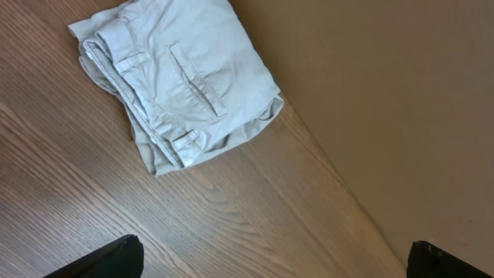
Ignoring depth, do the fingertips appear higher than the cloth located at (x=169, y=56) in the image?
No.
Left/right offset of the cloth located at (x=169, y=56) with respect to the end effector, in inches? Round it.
6 in to the left.
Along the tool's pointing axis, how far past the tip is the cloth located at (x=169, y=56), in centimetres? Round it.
37 cm.
